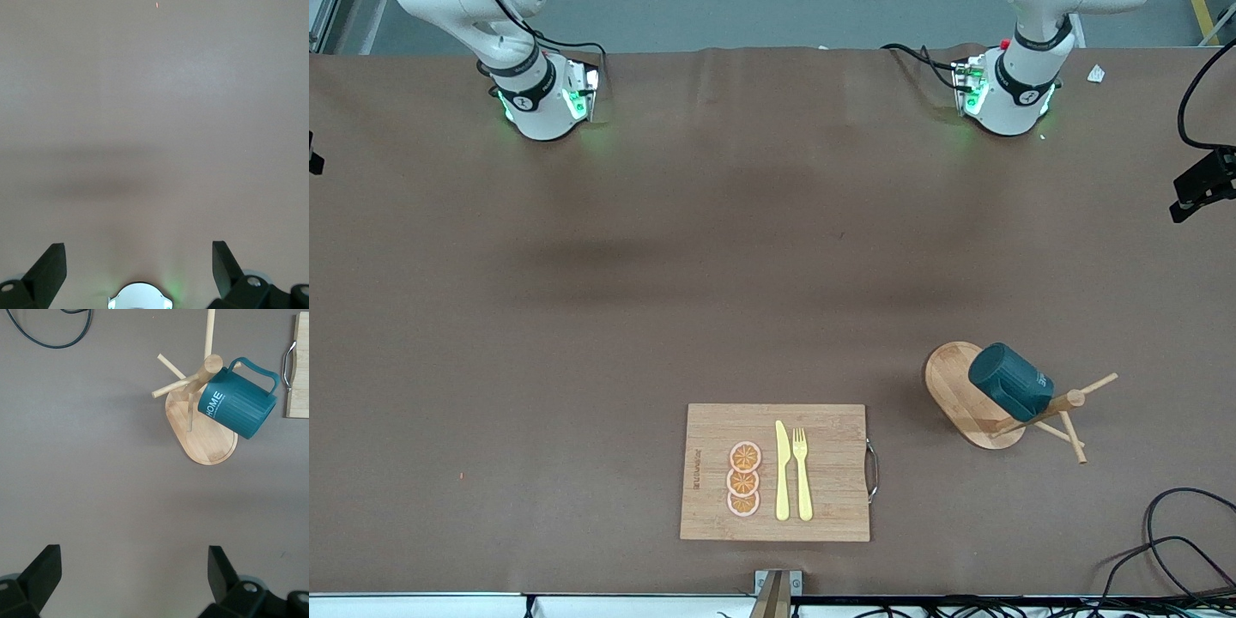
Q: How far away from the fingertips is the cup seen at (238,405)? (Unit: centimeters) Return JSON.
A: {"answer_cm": 29.1}
